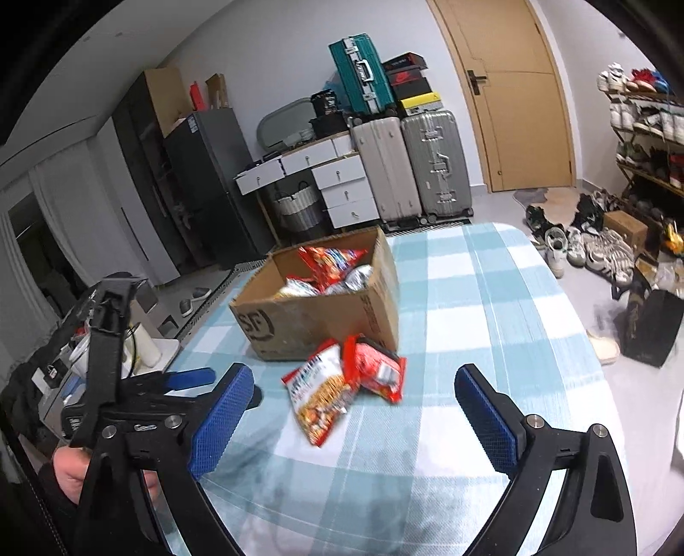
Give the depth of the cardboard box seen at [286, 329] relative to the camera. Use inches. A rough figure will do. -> 14 inches
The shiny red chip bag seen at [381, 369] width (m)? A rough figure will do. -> 0.05 metres
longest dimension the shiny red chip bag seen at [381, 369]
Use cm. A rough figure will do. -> 8 centimetres
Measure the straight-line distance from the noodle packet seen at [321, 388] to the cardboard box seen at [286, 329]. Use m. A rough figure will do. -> 0.11 metres
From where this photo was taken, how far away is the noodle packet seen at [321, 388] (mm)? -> 269 millimetres
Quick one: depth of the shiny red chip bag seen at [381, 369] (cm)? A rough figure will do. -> 28 centimetres
